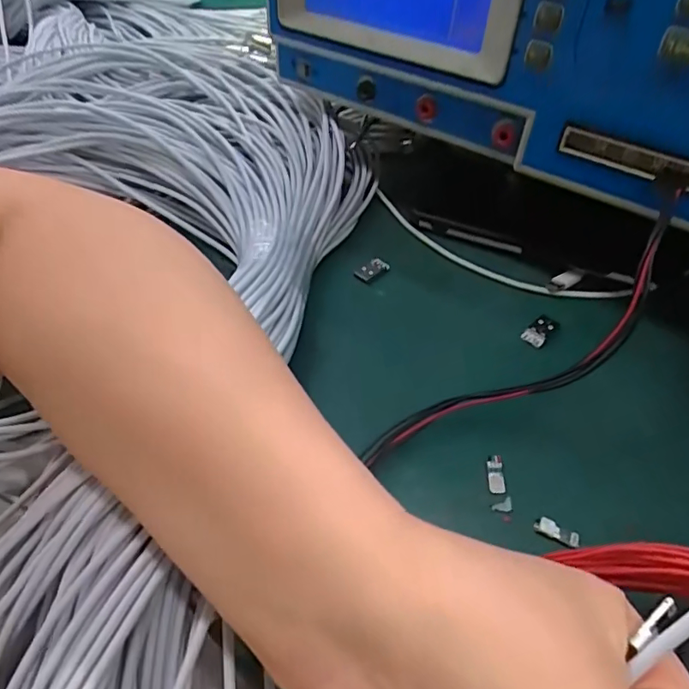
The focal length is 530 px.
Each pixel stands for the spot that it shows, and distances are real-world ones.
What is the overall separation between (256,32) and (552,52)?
43.6 cm

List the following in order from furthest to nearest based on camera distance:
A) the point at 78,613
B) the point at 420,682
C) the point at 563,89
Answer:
the point at 563,89 → the point at 78,613 → the point at 420,682

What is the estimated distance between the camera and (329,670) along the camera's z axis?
117 millimetres

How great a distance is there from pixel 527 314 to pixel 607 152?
3.52 inches

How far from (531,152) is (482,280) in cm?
7.7

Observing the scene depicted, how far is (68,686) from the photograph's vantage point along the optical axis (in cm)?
16.8

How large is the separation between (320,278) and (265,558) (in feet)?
0.72

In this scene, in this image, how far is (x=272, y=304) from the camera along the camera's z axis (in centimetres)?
26.4

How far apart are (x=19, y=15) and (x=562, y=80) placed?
1.830 ft

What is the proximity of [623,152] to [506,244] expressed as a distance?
0.09 m

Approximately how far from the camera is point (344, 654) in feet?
0.38

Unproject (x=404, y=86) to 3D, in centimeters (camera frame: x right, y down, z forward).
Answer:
(3.4, -14.6, 29.9)

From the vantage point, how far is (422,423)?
9.68 inches

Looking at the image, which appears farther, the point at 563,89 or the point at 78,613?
the point at 563,89

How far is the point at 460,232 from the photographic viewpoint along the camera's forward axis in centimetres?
34.0

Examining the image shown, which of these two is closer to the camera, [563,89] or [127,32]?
[563,89]

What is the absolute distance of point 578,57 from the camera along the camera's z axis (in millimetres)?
236

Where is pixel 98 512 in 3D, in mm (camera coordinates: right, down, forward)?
(-92, 63, 198)

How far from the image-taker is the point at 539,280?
0.31 meters

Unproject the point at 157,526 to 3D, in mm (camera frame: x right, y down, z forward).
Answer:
(-55, 54, 156)

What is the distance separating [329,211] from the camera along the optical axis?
33.6cm

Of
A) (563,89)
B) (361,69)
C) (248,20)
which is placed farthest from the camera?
(248,20)

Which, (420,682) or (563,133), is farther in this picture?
(563,133)
